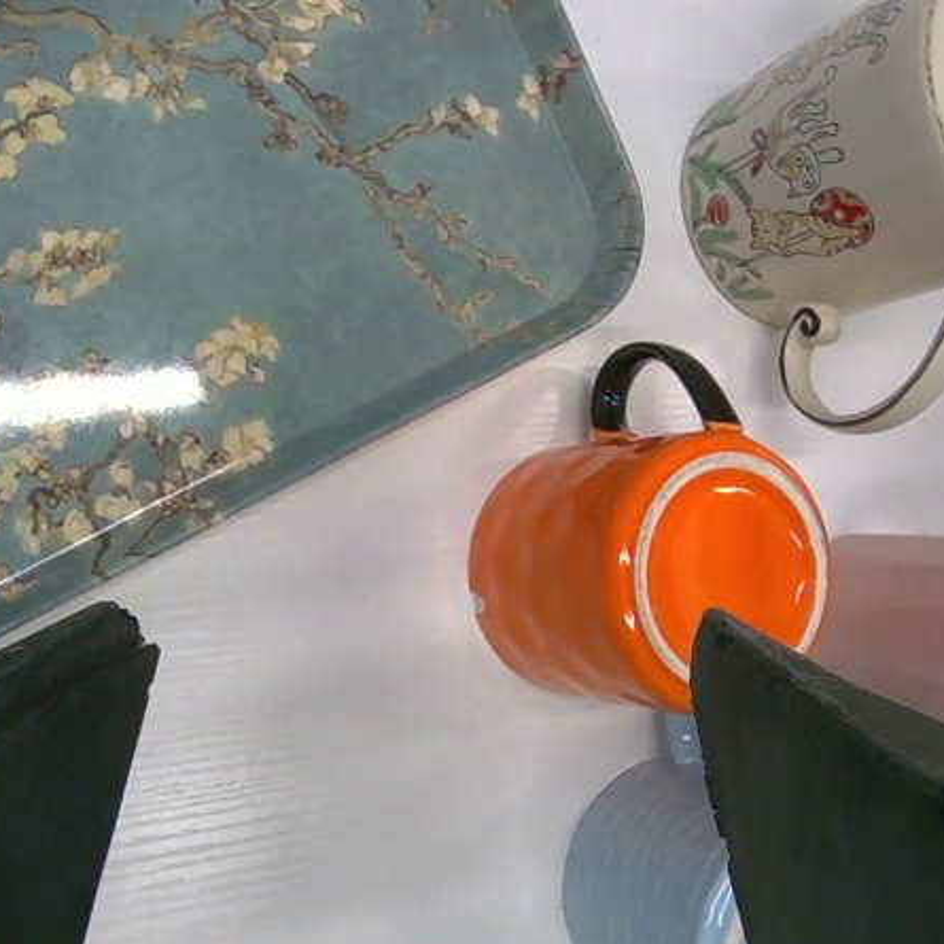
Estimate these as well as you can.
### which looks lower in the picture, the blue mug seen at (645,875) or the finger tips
the blue mug seen at (645,875)

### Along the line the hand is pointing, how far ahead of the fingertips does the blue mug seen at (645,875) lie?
1.5 centimetres

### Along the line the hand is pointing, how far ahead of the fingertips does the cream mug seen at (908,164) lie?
17.7 centimetres

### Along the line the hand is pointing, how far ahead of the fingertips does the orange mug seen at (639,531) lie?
7.4 centimetres

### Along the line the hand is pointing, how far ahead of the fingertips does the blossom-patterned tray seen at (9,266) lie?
13.7 centimetres

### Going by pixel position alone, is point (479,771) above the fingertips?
no

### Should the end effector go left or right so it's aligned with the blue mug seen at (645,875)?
right

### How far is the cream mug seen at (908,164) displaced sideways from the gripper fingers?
right by 14.3 centimetres

